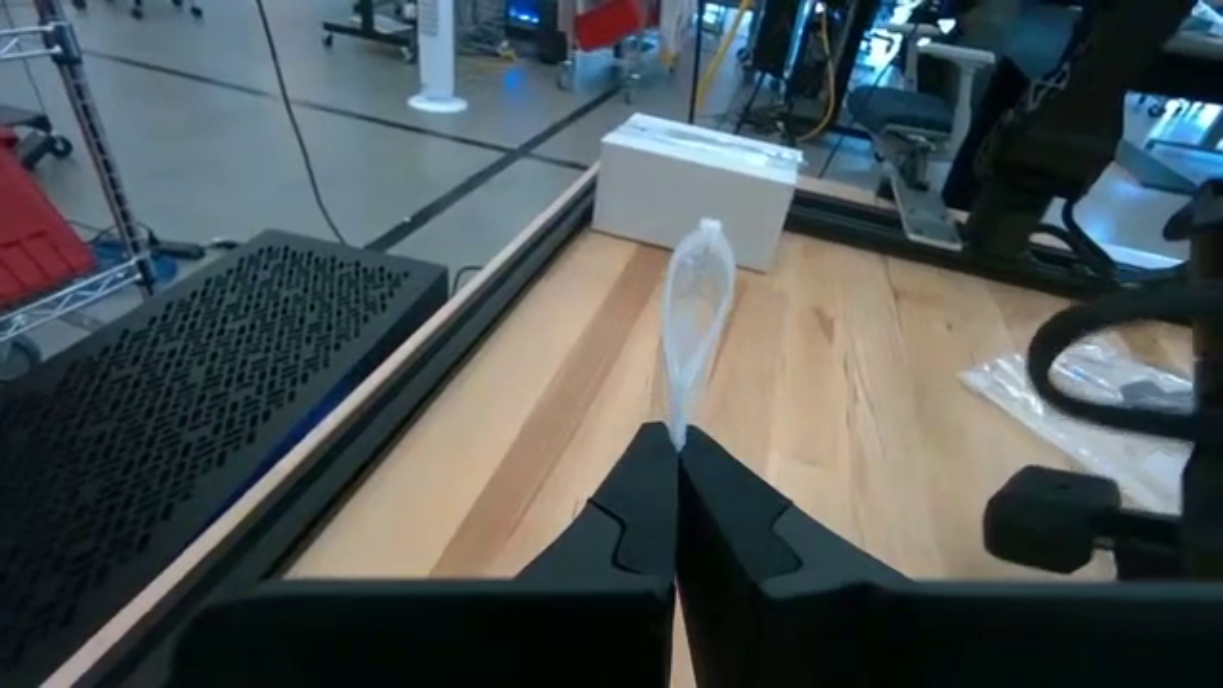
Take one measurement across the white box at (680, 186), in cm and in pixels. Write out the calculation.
True size ≈ 15.4 cm
Opposite edges: (600, 166), (785, 212)
Apparent size = √((785 - 600)² + (212 - 166)²) = 191 px
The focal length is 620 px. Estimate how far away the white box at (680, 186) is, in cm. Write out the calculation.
Distance from the camera = focal length × true size / apparent size = 620 × 15.4 / 191 = 50.0 cm
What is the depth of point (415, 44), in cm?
372.4
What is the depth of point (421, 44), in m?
3.070
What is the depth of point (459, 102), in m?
3.299
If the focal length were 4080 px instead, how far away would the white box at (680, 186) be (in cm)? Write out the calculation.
Distance from the camera = focal length × true size / apparent size = 4080 × 15.4 / 191 = 329.0 cm
